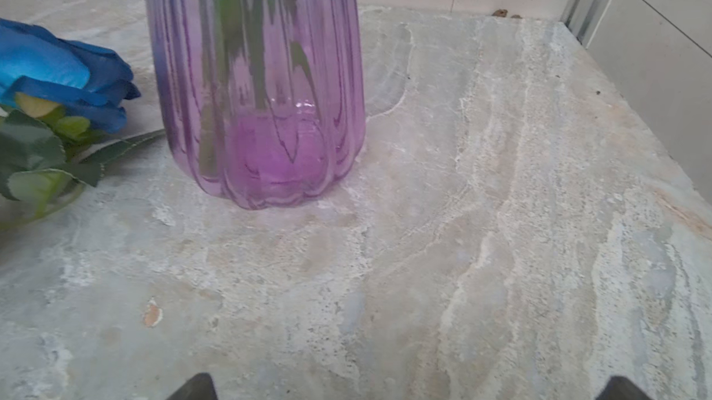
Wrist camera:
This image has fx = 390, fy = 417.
required lateral move for the blue-to-purple vase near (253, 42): left
forward reach from the fingertips to the blue-to-purple vase (cm): 10.7
